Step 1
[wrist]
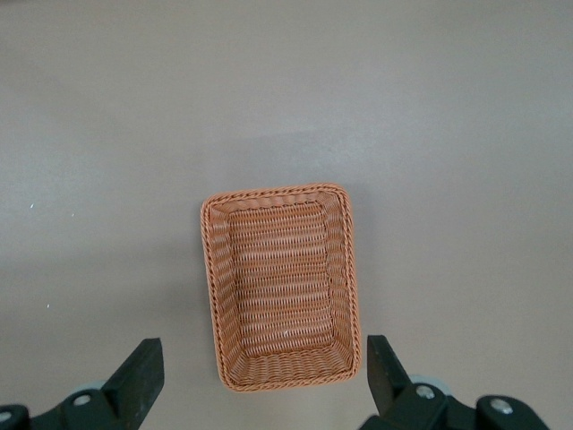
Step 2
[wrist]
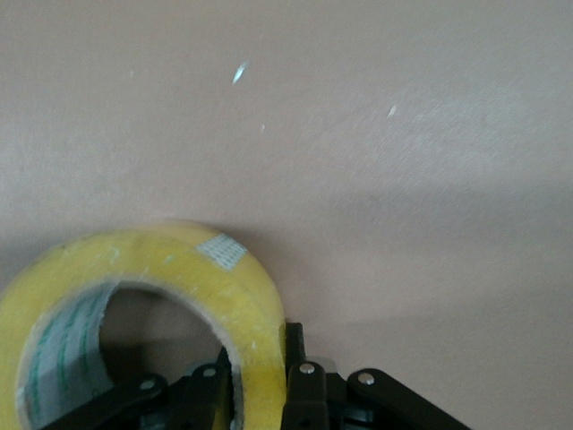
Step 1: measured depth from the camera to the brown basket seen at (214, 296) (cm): 57.0
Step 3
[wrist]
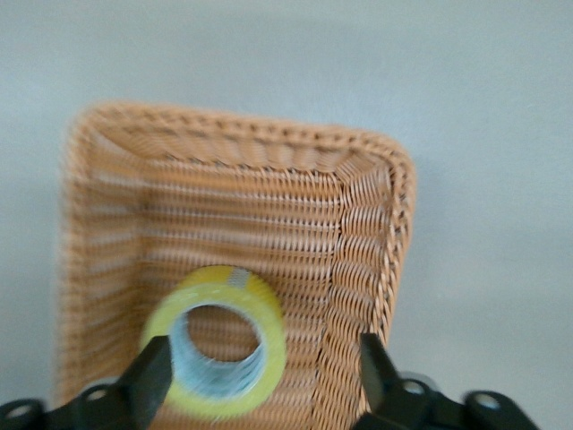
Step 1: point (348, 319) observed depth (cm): 58.3
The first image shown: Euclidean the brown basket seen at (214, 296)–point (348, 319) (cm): 22.8
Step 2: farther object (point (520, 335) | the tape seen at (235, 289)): point (520, 335)
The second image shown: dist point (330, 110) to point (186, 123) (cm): 6.3
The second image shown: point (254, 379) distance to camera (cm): 11.6
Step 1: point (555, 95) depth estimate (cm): 60.9
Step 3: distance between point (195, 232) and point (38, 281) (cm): 15.0
